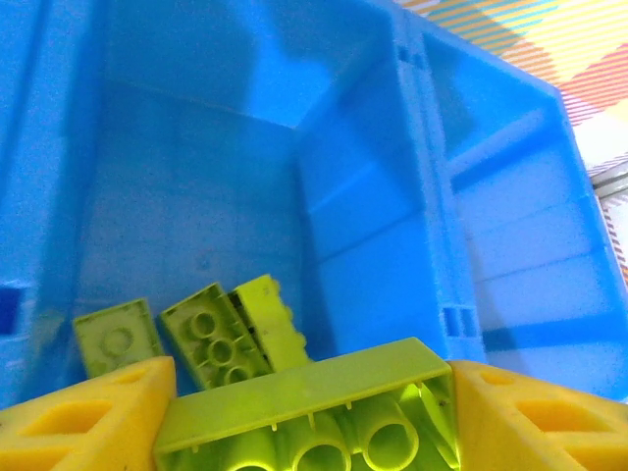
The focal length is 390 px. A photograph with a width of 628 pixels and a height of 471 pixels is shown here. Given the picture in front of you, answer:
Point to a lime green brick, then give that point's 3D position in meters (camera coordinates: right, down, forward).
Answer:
(295,388), at (-0.003, 0.033, 0.083)

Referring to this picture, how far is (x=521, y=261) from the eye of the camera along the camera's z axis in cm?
27.7

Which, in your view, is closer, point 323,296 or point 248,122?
point 323,296

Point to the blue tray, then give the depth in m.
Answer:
(363, 226), 0.201 m

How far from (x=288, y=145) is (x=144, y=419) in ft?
0.749

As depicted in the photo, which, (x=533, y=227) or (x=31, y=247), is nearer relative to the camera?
(x=31, y=247)

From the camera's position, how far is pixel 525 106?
0.886 ft

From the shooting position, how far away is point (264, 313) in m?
0.197

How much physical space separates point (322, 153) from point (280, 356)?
12.8 centimetres

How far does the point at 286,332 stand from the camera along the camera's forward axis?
0.199 metres

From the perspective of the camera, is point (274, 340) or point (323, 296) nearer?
point (274, 340)

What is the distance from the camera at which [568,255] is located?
0.823ft

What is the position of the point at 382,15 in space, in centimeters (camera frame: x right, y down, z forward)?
(3.9, -11.6, 20.0)

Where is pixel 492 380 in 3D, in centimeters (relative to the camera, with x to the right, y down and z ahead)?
(3.8, 2.9, 7.8)

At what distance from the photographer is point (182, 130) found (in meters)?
0.243

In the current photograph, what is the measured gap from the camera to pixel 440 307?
15.0 cm

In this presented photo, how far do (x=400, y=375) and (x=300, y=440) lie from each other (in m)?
0.025

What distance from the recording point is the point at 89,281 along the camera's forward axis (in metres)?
0.191

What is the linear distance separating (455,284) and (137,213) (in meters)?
0.168
